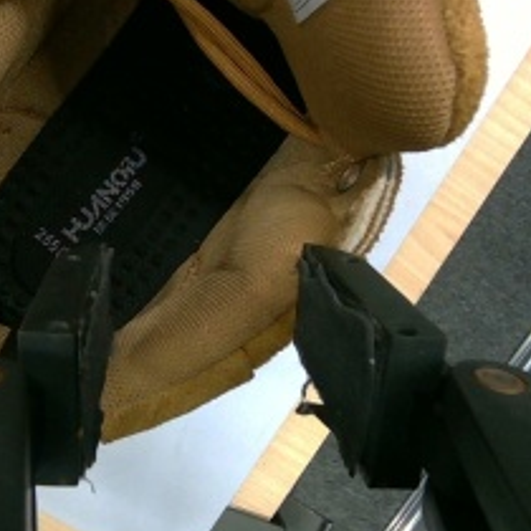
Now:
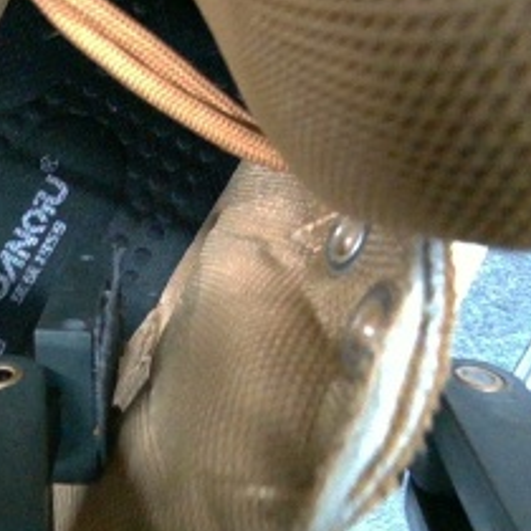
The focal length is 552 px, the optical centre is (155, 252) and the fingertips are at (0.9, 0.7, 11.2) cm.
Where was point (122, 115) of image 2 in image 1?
[191, 114]
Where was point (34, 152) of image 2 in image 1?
[125, 129]
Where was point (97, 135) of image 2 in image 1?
[172, 125]
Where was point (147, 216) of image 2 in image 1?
[199, 186]
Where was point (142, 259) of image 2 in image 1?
[191, 216]
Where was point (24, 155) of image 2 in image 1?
[118, 130]
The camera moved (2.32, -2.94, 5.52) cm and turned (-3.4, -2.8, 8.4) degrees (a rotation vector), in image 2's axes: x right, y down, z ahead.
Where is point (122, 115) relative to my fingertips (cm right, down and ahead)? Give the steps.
Match in image 1: (191, 114)
Lens distortion: small
With the camera's turn undone = (191, 114) rotated by (3.4, 2.8, -8.4) degrees = (196, 72)
Shift in x = 196 − 122 = 74 px
Pixels from centre = 196 − 155 = 41 px
Depth = (focal length × move right − pixels from centre × move ahead) / shift = (552 × 2.32 − 41 × 5.52) / 74 = (1280.64 − 226.32) / 74 = 1054.32 / 74 = 14.2 cm
Right of the camera = (x − centre x) × depth / focal length = (122 − 155) × 14.2 / 552 = -0.8 cm
Down from the camera = (y − centre y) × depth / focal length = (115 − 252) × 14.2 / 552 = -3.5 cm
From the fingertips = (right, down, depth) − fingertips = (-0.8, -3.5, 14.2) − (0.9, 0.7, 11.2) = (-1.7, -4.2, 3.0) cm
Would closing now pinch that exact spot? no
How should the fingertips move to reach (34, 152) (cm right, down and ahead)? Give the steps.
Match in image 1: (125, 129)
Lens distortion: small
With the camera's turn undone = (125, 129) rotated by (3.4, 2.8, -8.4) degrees = (131, 98)
Shift in x = 131 − 34 = 97 px
Pixels from centre = 131 − 155 = -24 px
Depth = (focal length × move right − pixels from centre × move ahead) / shift = (552 × 2.32 − (-24) × 5.52) / 97 = (1280.64 − (-132.48)) / 97 = 1413.12 / 97 = 14.6 cm
Right of the camera = (x − centre x) × depth / focal length = (34 − 155) × 14.6 / 552 = -3.2 cm
Down from the camera = (y − centre y) × depth / focal length = (152 − 252) × 14.6 / 552 = -2.6 cm
From the fingertips = (right, down, depth) − fingertips = (-3.2, -2.6, 14.6) − (0.9, 0.7, 11.2) = (-4.1, -3.3, 3.4) cm
Would closing now pinch that exact spot? no
